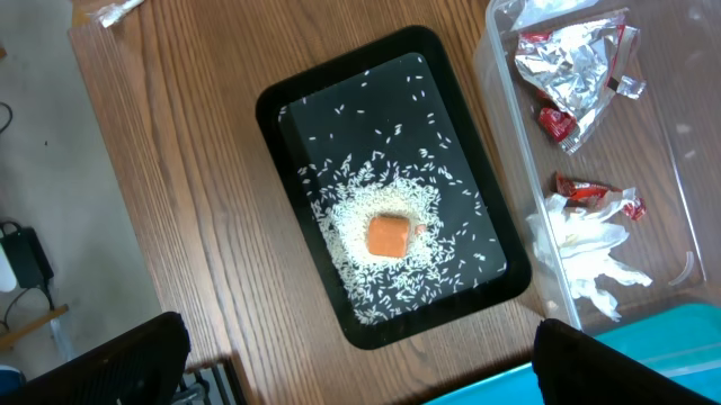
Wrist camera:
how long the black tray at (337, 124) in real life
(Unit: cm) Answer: close to 29.2 cm
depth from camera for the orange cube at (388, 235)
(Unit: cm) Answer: I'd say 35.6 cm.
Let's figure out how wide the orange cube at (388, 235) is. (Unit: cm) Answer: Roughly 4.0 cm.
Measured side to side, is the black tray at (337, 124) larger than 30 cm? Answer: No
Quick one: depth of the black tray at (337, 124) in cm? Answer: It's 38.0 cm away.
